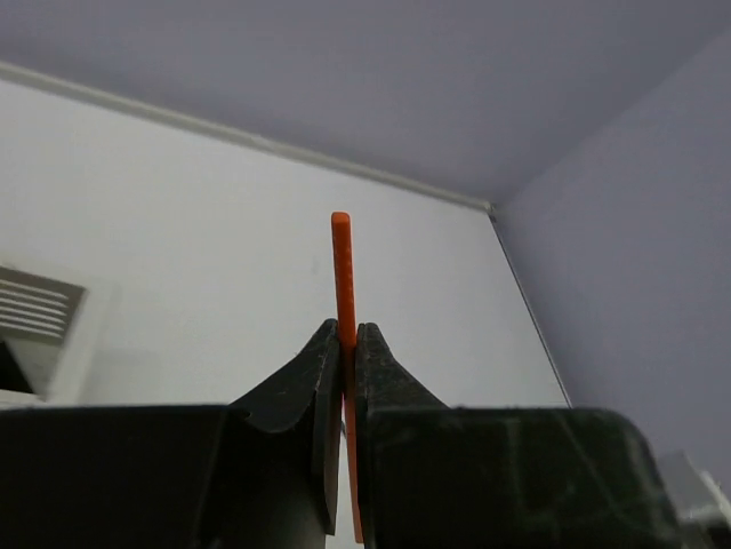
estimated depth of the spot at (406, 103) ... 67 centimeters
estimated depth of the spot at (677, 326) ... 69 centimeters
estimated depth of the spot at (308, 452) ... 7 centimeters
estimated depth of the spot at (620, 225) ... 77 centimeters
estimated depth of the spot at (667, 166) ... 72 centimeters
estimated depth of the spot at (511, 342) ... 75 centimeters
